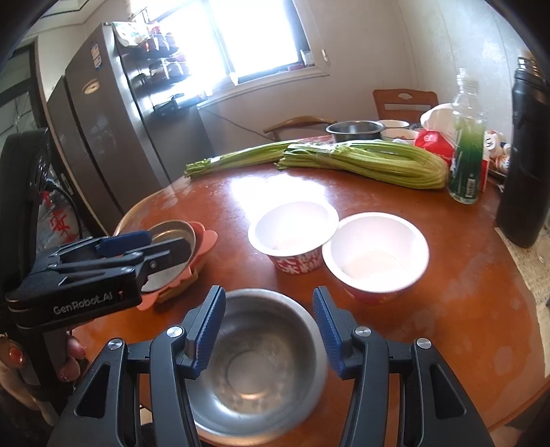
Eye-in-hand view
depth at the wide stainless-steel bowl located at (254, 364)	179 mm
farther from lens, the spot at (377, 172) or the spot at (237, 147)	the spot at (237, 147)
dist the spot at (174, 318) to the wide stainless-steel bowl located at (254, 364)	133 mm
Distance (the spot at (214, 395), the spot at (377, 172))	427 mm
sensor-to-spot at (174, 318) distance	247 mm
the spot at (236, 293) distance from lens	202 mm
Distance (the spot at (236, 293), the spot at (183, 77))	1318 mm
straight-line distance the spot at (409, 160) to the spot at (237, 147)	1331 mm
